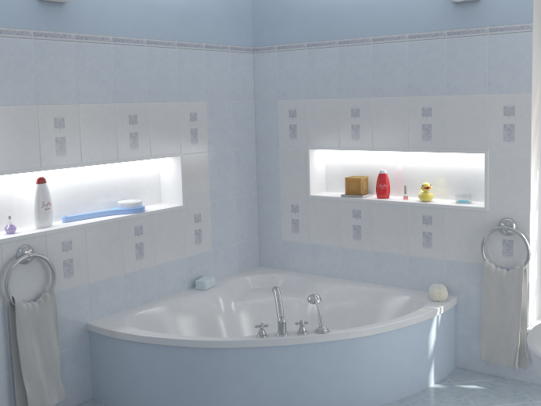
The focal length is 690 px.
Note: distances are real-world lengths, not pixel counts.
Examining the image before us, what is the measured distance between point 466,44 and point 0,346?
9.86 ft

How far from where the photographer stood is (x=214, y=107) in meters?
4.66

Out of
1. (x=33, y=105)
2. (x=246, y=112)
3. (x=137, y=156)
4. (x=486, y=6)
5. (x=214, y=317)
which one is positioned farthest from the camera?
(x=246, y=112)

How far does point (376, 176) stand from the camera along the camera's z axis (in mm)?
4665

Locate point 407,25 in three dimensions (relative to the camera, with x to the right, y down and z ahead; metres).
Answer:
(0.84, -1.08, 4.17)

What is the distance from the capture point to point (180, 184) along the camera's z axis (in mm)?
4462

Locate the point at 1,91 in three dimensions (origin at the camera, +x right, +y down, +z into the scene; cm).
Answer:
(-132, -55, 345)

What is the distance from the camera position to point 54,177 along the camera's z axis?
3.94m

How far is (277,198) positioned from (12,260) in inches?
78.0

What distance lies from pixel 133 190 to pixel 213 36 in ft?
3.78

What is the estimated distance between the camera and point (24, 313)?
3.56 metres

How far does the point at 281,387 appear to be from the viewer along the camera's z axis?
3.63m

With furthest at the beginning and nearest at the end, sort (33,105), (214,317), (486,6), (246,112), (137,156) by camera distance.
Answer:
(246,112), (214,317), (137,156), (486,6), (33,105)

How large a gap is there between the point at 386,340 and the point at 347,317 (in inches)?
29.2

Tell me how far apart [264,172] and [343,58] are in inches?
40.8

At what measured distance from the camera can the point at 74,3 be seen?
3740 millimetres

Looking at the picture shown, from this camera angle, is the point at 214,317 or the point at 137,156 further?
the point at 214,317

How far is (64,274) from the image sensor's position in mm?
3814

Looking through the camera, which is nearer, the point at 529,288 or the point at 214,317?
the point at 529,288

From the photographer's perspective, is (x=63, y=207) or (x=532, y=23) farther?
(x=63, y=207)

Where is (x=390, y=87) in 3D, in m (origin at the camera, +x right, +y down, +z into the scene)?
(0.75, -0.72, 4.30)

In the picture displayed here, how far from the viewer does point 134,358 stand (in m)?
3.77

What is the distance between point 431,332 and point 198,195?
67.7 inches
